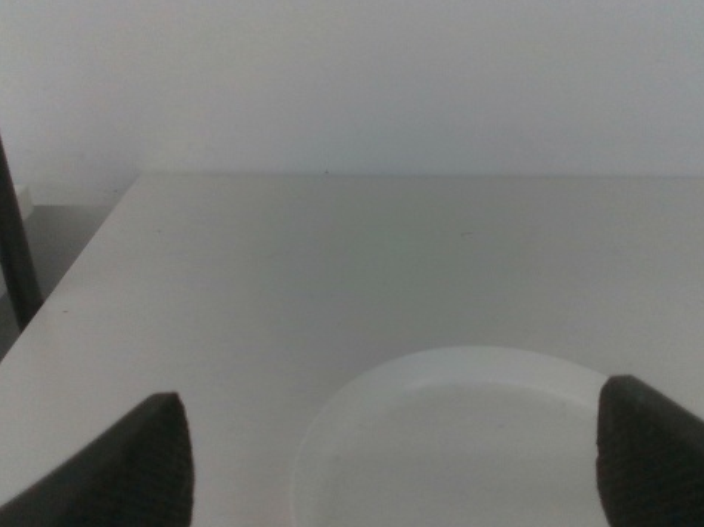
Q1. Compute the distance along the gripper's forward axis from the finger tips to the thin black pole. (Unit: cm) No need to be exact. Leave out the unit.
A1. 30

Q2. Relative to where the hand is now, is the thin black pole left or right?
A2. left

